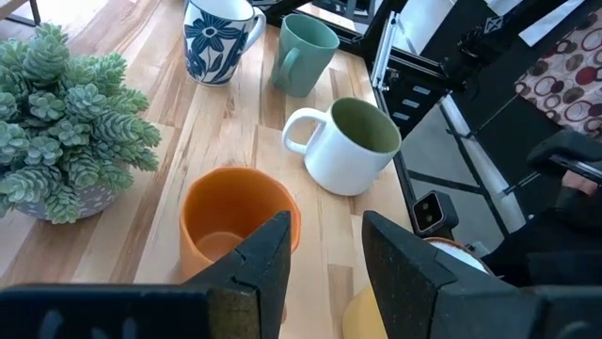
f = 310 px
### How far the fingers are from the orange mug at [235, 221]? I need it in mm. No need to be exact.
200 millimetres

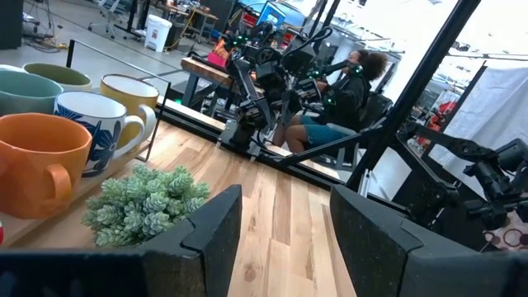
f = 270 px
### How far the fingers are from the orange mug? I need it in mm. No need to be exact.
286 millimetres

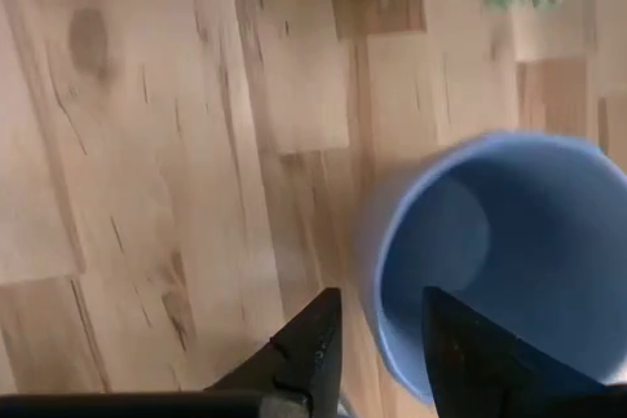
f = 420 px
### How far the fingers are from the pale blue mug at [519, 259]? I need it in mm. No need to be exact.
101 millimetres

